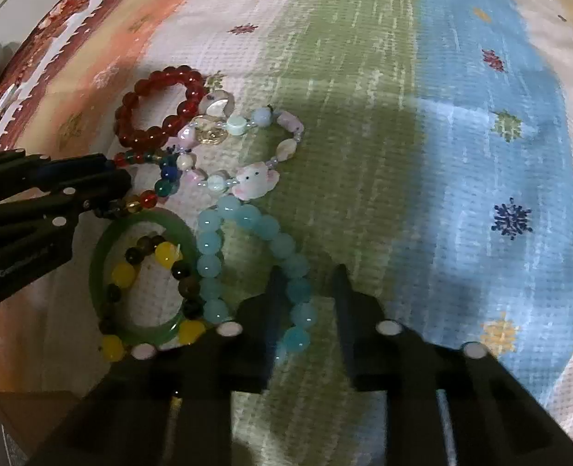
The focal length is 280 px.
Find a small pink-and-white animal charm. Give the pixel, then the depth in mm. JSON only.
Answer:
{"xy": [254, 181], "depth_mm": 138}

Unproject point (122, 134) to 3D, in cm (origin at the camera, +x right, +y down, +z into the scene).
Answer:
(-11.4, -6.4, 16.2)

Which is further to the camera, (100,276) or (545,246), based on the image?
(100,276)

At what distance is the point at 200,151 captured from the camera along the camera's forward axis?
15.1 centimetres

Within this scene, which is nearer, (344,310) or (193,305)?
(344,310)

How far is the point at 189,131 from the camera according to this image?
0.510 ft

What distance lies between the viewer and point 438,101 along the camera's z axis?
13.3cm

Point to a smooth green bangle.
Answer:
[100, 258]

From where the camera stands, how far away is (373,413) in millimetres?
102

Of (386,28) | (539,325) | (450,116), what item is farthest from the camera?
(386,28)

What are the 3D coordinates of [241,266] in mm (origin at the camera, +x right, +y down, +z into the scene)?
(-21, 16, 131)

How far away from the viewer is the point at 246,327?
0.09m

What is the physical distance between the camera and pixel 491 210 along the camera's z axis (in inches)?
4.47

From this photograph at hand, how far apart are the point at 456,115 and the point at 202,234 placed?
15.2 cm

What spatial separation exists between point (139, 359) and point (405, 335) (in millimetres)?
78

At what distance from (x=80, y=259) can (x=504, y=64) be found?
1.051 ft

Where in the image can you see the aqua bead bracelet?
[236, 213]

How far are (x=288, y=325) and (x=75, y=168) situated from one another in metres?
0.15

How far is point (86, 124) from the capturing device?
0.589 feet

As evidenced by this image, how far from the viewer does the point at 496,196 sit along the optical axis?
0.11m
